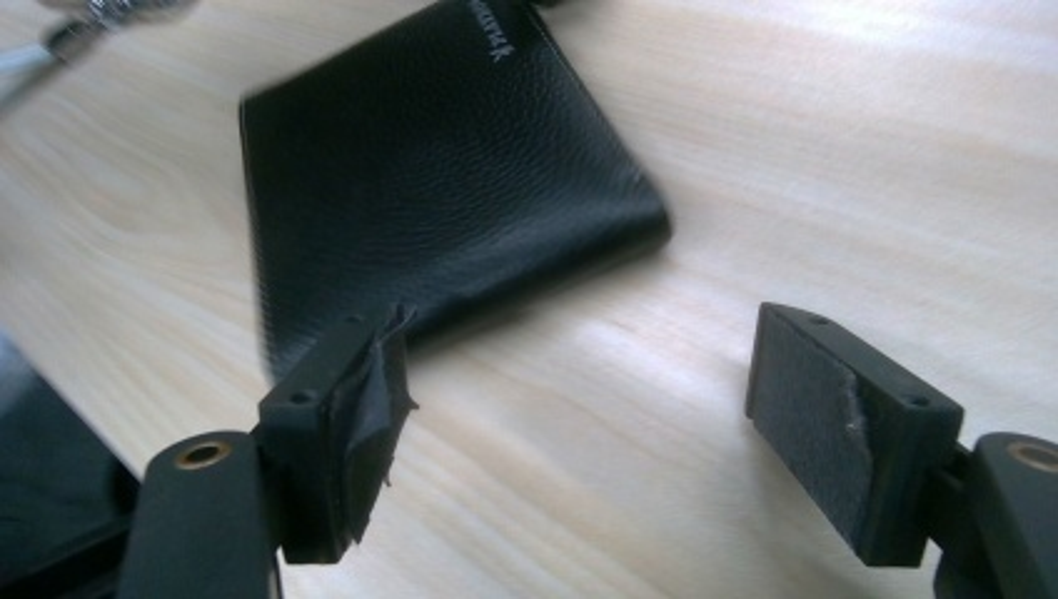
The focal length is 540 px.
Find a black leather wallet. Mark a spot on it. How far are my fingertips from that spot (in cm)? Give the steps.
Where the fingertips would meet: at (570, 331), depth ≈ 11.2 cm
Black leather wallet: at (452, 193), depth ≈ 13.9 cm
Ahead = object depth - fingertip depth = 13.9 - 11.2 = 2.7 cm
Right of the fingertips ≈ -2.8 cm
Down from the fingertips ≈ -3.4 cm
Distance = sqrt(ahead^2 + right^2 + down^2) = sqrt(2.7^2 + (-2.8)^2 + (-3.4)^2) = 5.2 cm
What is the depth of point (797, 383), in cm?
8.1
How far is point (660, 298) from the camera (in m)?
0.126
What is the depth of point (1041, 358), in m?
0.101
